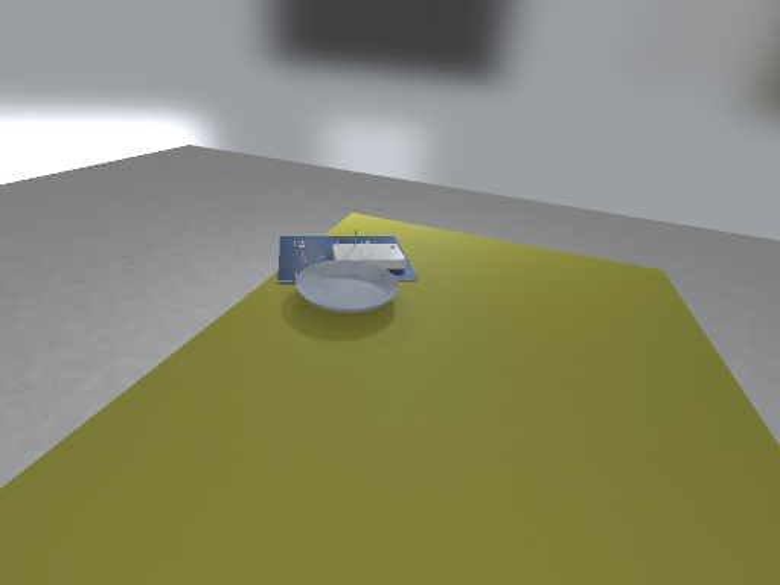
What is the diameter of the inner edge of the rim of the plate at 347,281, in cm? 26.0
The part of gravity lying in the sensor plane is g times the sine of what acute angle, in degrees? 61
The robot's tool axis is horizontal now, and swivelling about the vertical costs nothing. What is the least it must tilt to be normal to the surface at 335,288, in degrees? 90
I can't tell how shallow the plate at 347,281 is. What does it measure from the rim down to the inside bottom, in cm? 3.1
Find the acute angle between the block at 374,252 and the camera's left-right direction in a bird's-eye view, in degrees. 13
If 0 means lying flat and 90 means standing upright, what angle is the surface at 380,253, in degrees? 2
